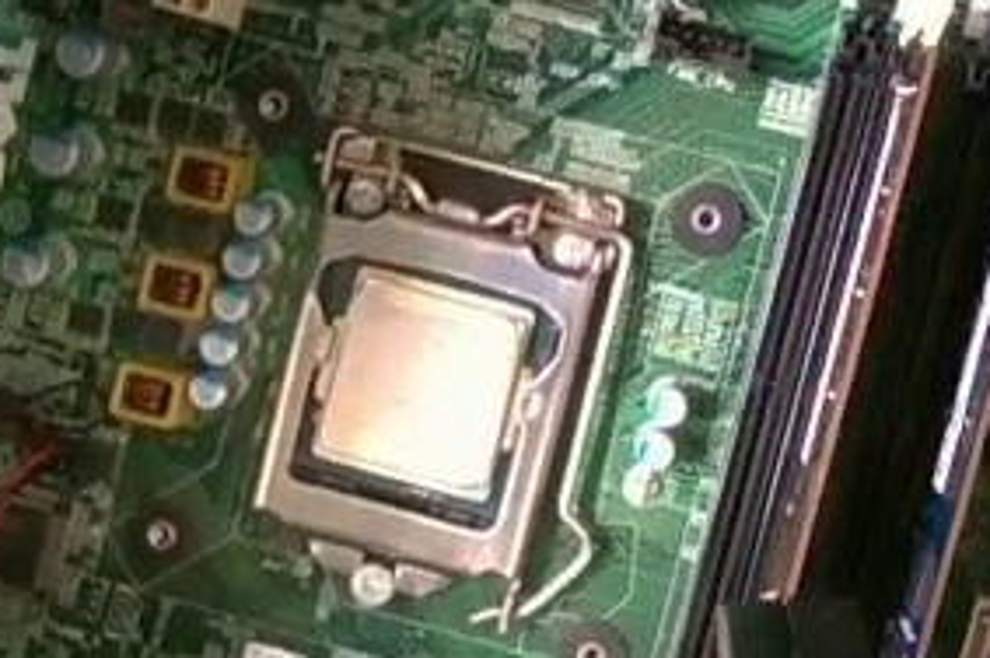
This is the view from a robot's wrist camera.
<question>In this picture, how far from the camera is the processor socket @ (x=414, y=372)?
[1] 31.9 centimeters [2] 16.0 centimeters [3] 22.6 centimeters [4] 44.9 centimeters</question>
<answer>[3]</answer>
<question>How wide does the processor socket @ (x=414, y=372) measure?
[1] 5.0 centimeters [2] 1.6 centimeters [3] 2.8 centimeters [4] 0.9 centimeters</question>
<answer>[1]</answer>
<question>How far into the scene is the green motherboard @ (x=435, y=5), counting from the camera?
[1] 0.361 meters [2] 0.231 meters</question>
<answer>[2]</answer>
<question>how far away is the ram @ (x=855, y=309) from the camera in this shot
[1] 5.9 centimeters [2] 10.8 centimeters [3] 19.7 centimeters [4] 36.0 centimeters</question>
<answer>[3]</answer>
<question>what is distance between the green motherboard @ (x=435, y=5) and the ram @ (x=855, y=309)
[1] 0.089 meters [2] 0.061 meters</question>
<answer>[1]</answer>
